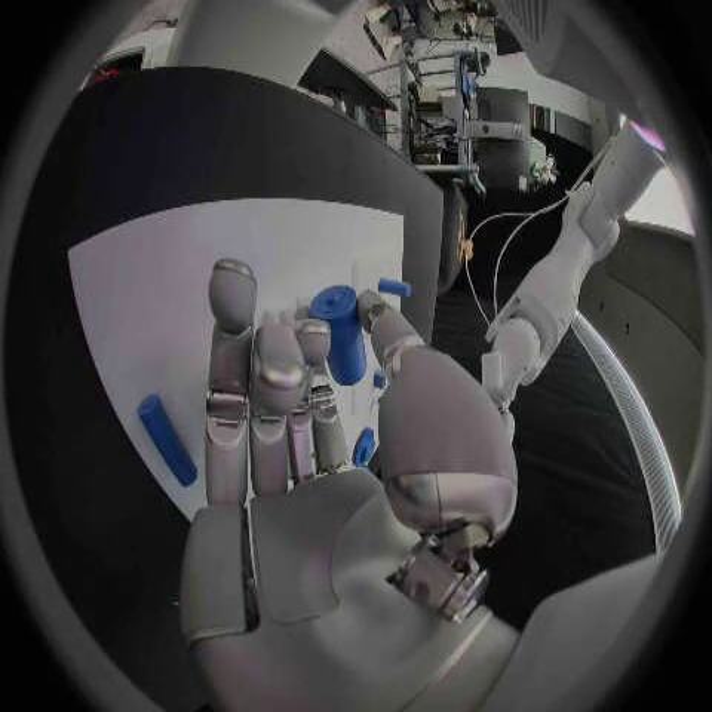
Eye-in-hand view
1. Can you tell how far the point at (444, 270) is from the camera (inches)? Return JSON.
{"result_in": 53}
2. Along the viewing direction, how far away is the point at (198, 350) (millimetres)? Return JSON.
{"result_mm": 106}
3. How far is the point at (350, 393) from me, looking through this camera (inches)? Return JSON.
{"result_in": 11}
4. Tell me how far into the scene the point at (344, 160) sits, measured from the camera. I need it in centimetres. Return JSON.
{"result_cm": 18}
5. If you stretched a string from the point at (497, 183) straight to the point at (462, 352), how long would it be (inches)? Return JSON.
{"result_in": 44}
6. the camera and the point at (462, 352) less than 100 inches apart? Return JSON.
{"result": true}
